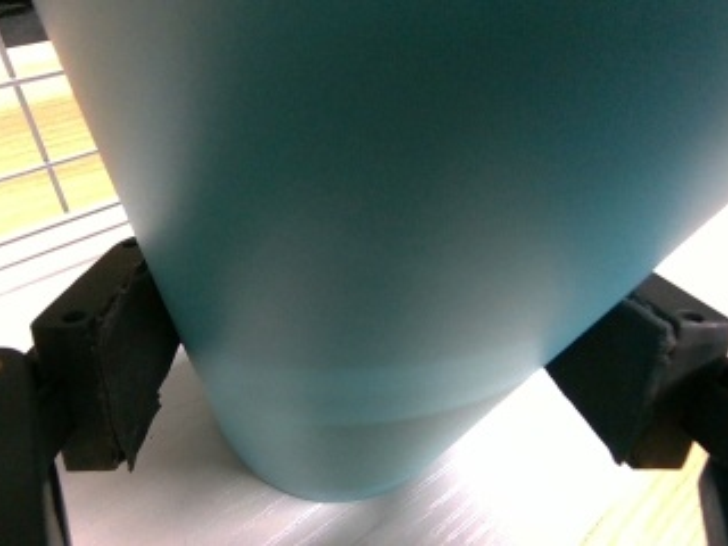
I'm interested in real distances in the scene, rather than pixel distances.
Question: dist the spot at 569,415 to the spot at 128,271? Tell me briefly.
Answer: Just about 11.2 centimetres.

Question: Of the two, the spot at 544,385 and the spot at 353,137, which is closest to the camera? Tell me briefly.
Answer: Looks like the spot at 353,137.

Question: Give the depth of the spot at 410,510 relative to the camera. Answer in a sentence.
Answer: The spot at 410,510 sits about 11.0 centimetres away.

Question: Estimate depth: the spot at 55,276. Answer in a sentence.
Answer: The camera is 13.5 centimetres from the spot at 55,276.

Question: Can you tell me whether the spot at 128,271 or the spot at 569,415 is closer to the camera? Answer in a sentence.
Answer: That's the spot at 128,271.

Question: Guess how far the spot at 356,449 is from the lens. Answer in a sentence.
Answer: Its depth is about 7.5 centimetres.

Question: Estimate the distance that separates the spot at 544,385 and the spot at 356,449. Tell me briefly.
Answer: Best guess: 7.8 centimetres.

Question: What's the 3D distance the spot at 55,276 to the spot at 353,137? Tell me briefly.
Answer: About 13.6 centimetres, straight-line.

